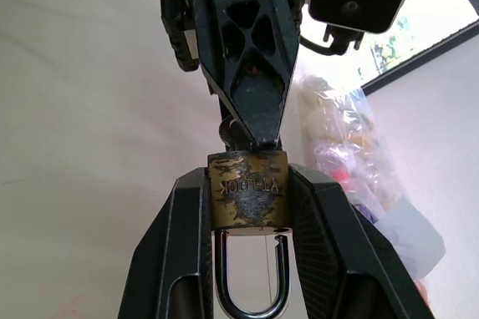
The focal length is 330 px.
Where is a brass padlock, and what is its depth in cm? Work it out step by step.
Position in the image: (249, 189)
Edges: (248, 151), (248, 227)
Size in the image = 227 - 151 = 76 px
Physical size ≈ 2.2 cm
Depth = focal length × physical size / size in the image = 330 × 2.2 / 76 = 9.6 cm
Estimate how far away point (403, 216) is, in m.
0.396
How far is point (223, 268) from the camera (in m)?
0.091
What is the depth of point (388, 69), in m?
0.930
